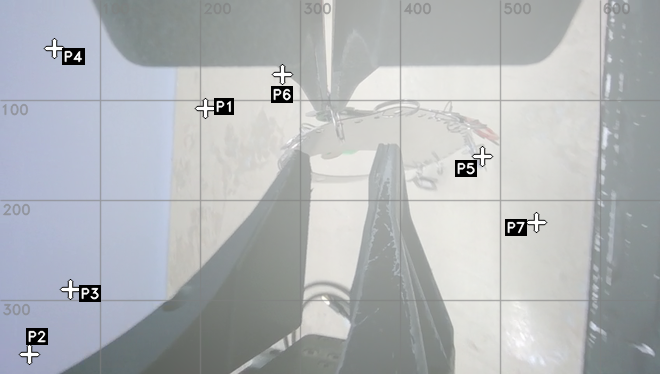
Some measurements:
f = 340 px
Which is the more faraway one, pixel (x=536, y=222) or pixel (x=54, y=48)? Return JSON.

{"estimate": "pixel (x=54, y=48)"}

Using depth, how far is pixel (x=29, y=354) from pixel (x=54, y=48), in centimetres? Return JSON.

{"estimate_cm": 52.2}

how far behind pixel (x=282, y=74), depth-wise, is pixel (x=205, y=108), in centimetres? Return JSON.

{"estimate_cm": 12.0}

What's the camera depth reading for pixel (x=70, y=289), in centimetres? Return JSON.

{"estimate_cm": 60.8}

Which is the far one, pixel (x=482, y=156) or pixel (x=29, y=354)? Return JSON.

{"estimate": "pixel (x=29, y=354)"}

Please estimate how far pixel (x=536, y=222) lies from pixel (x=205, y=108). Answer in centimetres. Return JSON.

{"estimate_cm": 57.3}

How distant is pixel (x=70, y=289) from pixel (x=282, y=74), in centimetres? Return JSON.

{"estimate_cm": 54.4}

